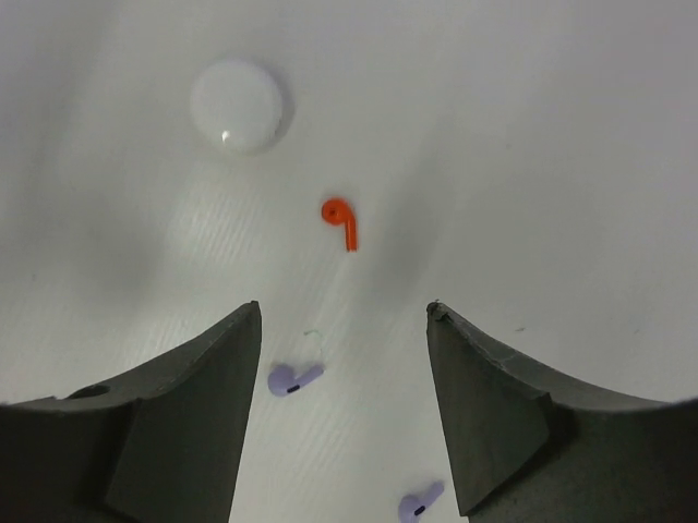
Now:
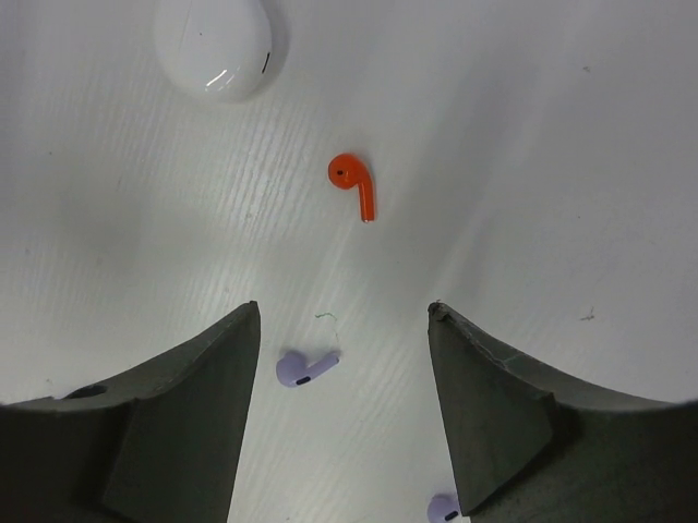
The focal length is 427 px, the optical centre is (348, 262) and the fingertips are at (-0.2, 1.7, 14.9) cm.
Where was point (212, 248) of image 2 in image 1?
[216, 274]
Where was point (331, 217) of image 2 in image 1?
[321, 248]
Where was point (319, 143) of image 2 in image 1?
[314, 189]
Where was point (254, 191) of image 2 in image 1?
[258, 225]
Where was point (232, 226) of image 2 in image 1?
[236, 255]
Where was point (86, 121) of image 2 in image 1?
[115, 163]
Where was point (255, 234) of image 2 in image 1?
[256, 262]
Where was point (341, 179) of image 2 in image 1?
[332, 217]
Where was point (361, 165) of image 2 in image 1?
[348, 208]
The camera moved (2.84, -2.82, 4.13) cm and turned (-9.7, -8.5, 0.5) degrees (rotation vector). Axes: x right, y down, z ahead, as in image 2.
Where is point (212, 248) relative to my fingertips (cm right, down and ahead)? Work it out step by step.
Match in image 1: (216, 274)
Lens distortion: small
Corrected for the turn = (216, 274) rotated by (9.7, 8.5, -0.5) degrees = (282, 203)
Shift in x = 282 - 212 = 70 px
Pixels from centre = 282 - 348 = -66 px
Depth = (focal length * move right - pixels from centre * move ahead) / shift = (427 * 2.84 - (-66) * 4.13) / 70 = (1212.68 - (-272.58)) / 70 = 1485.26 / 70 = 21.2 cm
Right of the camera = (x - centre x) * depth / focal length = (212 - 348) * 21.2 / 427 = -6.8 cm
Down from the camera = (y - centre y) * depth / focal length = (248 - 262) * 21.2 / 427 = -0.7 cm
Offset = (right, down, depth) - fingertips = (-6.8, -0.7, 21.2) - (-0.2, 1.7, 14.9) = (-6.6, -2.4, 6.3) cm
Would closing now pinch that exact spot? no
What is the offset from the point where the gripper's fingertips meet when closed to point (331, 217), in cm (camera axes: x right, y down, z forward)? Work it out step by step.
Match in image 1: (321, 248)
Lens distortion: small
Corrected for the turn = (321, 248) rotated by (9.7, 8.5, -0.5) degrees = (384, 174)
Shift in x = 384 - 331 = 53 px
Pixels from centre = 384 - 348 = 36 px
Depth = (focal length * move right - pixels from centre * move ahead) / shift = (427 * 2.84 - 36 * 4.13) / 53 = (1212.68 - 148.68) / 53 = 1064 / 53 = 20.1 cm
Right of the camera = (x - centre x) * depth / focal length = (331 - 348) * 20.1 / 427 = -0.8 cm
Down from the camera = (y - centre y) * depth / focal length = (217 - 262) * 20.1 / 427 = -2.1 cm
Offset = (right, down, depth) - fingertips = (-0.8, -2.1, 20.1) - (-0.2, 1.7, 14.9) = (-0.6, -3.8, 5.2) cm
Would closing now pinch that exact spot? no
